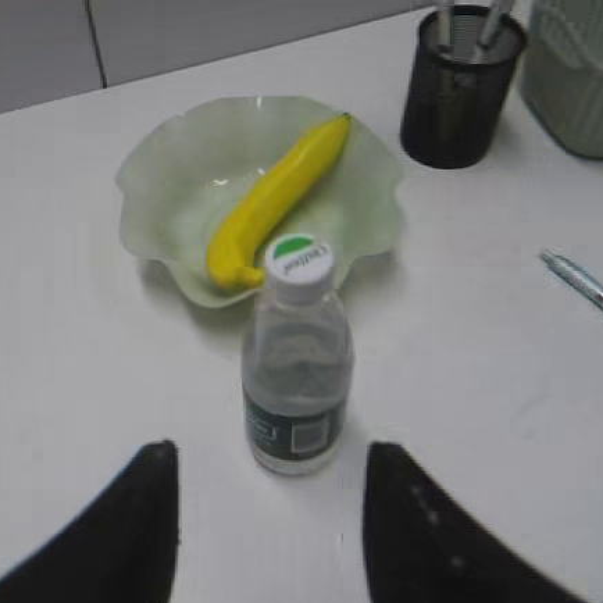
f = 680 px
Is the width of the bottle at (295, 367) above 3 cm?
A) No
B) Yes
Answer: B) Yes
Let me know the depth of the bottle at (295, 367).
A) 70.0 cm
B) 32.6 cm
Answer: B) 32.6 cm
